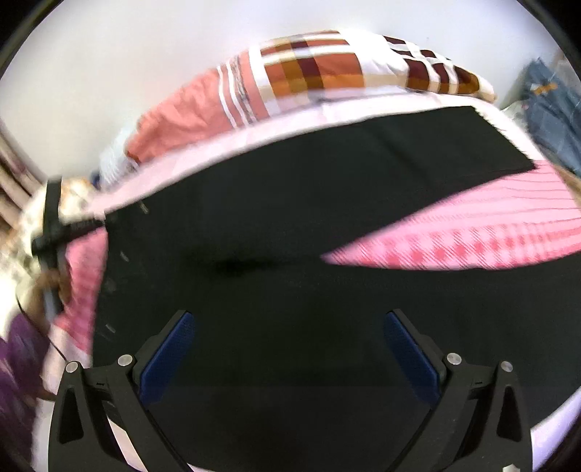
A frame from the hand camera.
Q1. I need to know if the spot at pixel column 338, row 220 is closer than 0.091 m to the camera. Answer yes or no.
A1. No.

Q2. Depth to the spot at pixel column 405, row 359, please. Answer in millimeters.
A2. 78 mm.

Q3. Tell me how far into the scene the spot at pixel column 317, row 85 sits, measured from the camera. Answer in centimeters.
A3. 30.6 cm.

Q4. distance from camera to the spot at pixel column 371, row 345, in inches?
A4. 5.0 in.

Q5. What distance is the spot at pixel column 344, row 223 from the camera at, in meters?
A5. 0.189 m.

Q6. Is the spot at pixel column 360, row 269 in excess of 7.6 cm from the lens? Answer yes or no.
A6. Yes.

